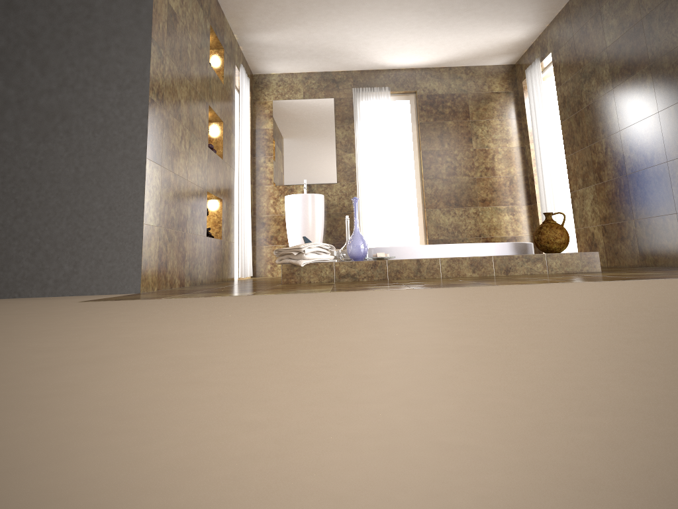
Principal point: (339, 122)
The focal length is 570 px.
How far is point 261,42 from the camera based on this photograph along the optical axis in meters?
6.26

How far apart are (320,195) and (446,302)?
5.12 metres

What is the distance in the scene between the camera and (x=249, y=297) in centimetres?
215

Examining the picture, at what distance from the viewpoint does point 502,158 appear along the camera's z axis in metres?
7.00

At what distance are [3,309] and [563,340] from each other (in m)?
1.91

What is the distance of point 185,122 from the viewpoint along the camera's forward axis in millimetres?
3981

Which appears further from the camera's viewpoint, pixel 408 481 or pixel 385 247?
pixel 385 247

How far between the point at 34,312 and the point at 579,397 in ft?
5.73

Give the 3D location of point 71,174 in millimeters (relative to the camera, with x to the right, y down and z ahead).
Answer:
(-1460, 283, 3127)

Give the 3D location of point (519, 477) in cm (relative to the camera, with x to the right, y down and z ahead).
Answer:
(9, 17, 28)

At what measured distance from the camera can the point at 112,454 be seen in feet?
1.11

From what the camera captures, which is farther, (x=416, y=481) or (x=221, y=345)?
(x=221, y=345)

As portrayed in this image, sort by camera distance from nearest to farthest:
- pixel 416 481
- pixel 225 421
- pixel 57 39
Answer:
1. pixel 416 481
2. pixel 225 421
3. pixel 57 39

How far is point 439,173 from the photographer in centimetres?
696

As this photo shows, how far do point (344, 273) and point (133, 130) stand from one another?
154 cm

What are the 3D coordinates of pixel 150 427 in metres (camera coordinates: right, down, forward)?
(-0.13, 0.21, 0.39)

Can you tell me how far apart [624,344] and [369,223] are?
6.21 m

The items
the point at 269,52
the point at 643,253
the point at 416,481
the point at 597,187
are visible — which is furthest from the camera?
the point at 269,52

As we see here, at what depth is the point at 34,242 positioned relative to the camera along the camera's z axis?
3.04m

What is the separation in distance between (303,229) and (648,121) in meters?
3.65

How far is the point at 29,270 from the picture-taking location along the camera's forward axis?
3005mm

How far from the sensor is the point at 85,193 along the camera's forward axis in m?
3.10
